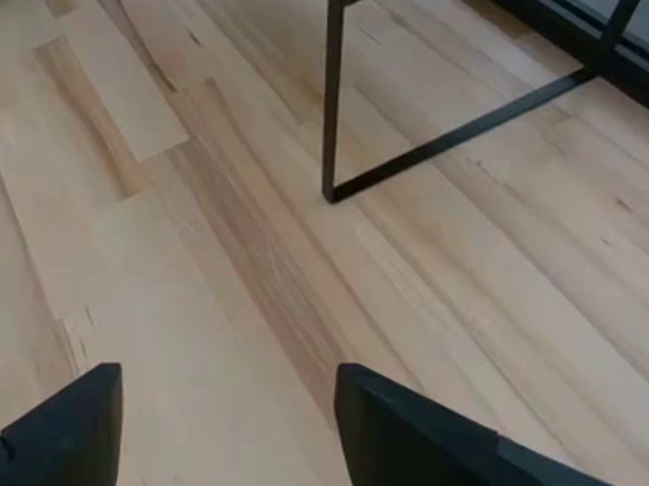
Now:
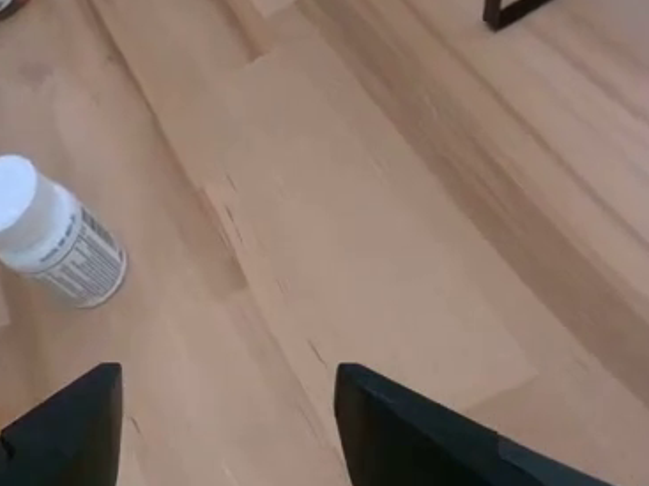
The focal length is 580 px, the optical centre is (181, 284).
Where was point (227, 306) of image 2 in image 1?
hidden
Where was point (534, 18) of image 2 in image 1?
[363, 197]
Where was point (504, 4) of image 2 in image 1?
[338, 181]
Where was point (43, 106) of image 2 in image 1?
out of view
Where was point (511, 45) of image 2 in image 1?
[344, 219]
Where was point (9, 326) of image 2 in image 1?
out of view
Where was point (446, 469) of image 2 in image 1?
on the gripper
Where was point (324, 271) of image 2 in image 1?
[166, 415]
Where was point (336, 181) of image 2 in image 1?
[186, 326]
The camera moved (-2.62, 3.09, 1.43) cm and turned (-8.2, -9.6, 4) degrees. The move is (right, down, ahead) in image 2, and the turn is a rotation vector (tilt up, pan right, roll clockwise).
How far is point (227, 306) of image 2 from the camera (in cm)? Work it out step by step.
Same point in image 1: hidden, so can't triangulate
Depth by eye ≈ 31.2 cm
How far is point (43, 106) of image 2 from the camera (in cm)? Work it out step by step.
Same point in image 1: out of view, so can't triangulate
Depth by eye ≈ 42.1 cm
